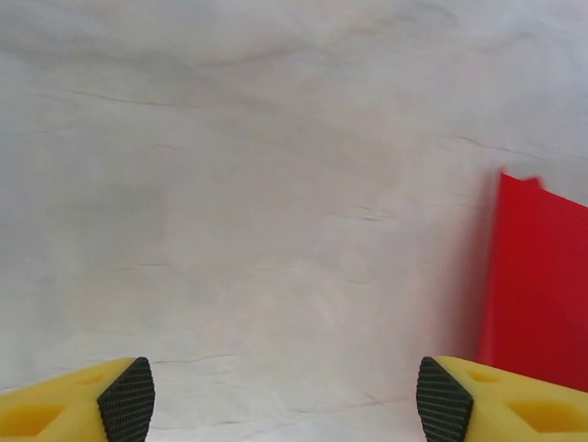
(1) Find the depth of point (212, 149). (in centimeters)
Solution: 14.7 centimeters
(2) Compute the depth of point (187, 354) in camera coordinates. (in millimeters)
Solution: 144 millimeters
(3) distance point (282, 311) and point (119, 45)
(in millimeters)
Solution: 112 millimeters
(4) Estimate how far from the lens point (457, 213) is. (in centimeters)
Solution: 19.4 centimeters
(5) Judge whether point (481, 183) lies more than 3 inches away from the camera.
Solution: yes
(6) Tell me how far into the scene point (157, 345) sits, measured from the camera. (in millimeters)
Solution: 140 millimeters
